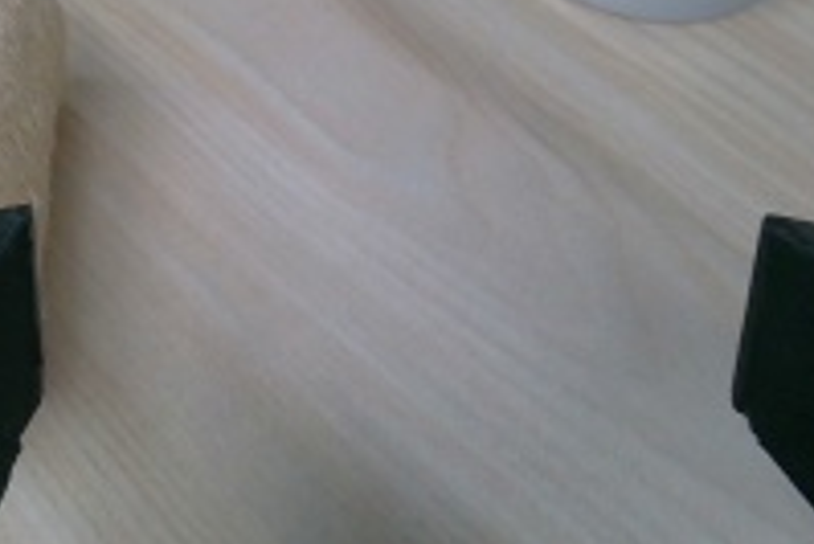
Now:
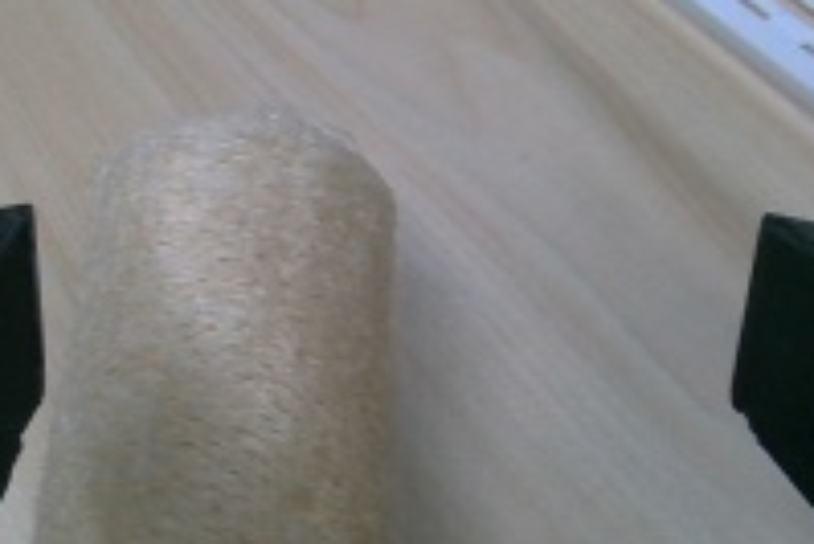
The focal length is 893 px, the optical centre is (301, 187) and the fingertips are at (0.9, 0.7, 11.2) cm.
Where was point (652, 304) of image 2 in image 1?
[310, 77]
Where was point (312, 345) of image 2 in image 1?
out of view
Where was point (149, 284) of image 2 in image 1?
out of view
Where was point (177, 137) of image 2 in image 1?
out of view
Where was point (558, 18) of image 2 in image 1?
out of view
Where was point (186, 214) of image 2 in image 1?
out of view
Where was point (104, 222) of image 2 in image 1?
out of view
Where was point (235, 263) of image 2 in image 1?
out of view
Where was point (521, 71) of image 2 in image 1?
out of view
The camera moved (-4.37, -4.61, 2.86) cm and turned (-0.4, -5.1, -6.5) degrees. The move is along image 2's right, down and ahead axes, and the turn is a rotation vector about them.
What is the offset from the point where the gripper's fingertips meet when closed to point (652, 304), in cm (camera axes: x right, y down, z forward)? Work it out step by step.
In image 1: (310, 77)
Lens distortion: small
With the camera's turn undone = (310, 77) rotated by (0.4, 5.1, 6.5) degrees = (403, 76)
Shift in x = 403 − 652 = -249 px
Pixels from centre = 403 − 301 = 102 px
Depth = (focal length × move right − pixels from centre × move ahead) / shift = (893 × (-4.37) − 102 × 2.86) / (-249) = (-3902.41 − 291.72) / (-249) = -4194.13 / (-249) = 16.8 cm
Right of the camera = (x − centre x) × depth / focal length = (652 − 301) × 16.8 / 893 = 6.6 cm
Down from the camera = (y − centre y) × depth / focal length = (304 − 187) × 16.8 / 893 = 2.2 cm
Offset = (right, down, depth) − fingertips = (6.6, 2.2, 16.8) − (0.9, 0.7, 11.2) = (5.7, 1.5, 5.6) cm
Is that point where the fingertips would close? no
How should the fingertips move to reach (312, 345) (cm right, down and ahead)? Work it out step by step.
In image 1: out of view, so can't triangulate
Depth by eye ≈ 12.1 cm
Right of the camera = (x − centre x) × depth / focal length = (312 − 301) × 12.1 / 893 = 0.1 cm
Down from the camera = (y − centre y) × depth / focal length = (345 − 187) × 12.1 / 893 = 2.1 cm
Offset = (right, down, depth) − fingertips = (0.1, 2.1, 12.1) − (0.9, 0.7, 11.2) = (-0.8, 1.4, 0.9) cm
Is that point where the fingertips would close? maybe
